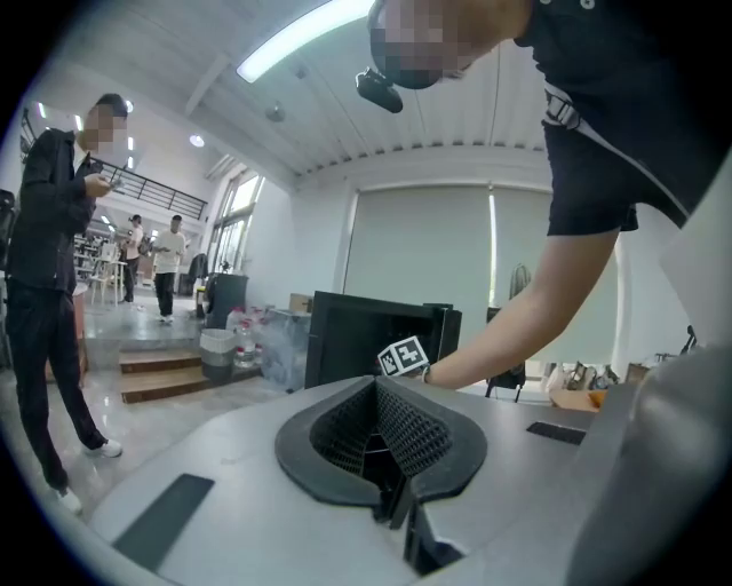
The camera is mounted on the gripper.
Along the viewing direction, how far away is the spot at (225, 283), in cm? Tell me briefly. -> The depth of the spot at (225, 283) is 196.9 cm.
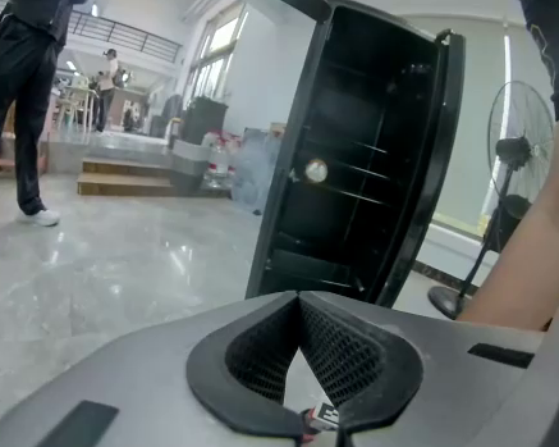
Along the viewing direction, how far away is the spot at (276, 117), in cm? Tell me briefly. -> The depth of the spot at (276, 117) is 212.9 cm.
